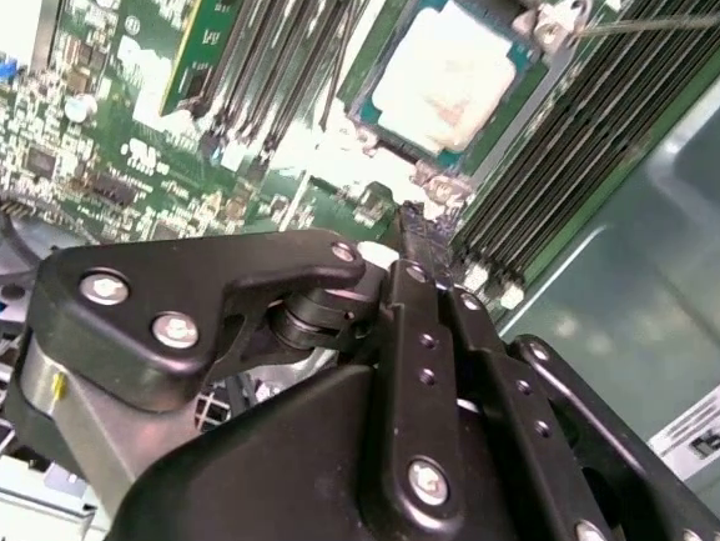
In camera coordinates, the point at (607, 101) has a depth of 19 centimetres.
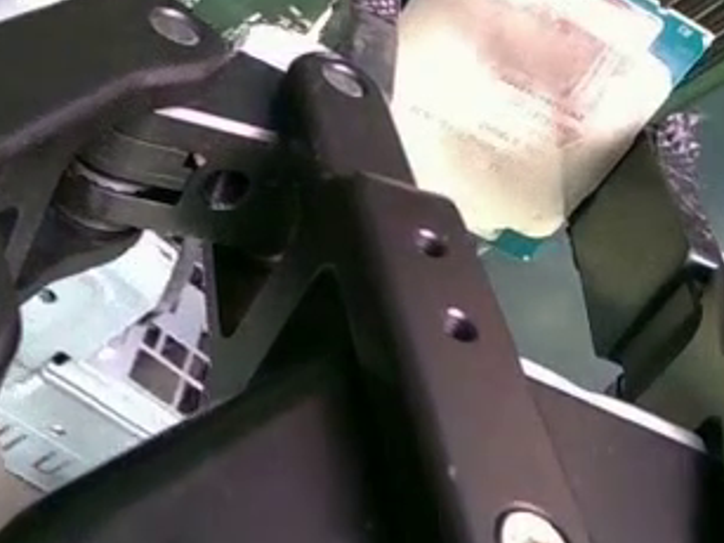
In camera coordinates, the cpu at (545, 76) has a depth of 14 centimetres.
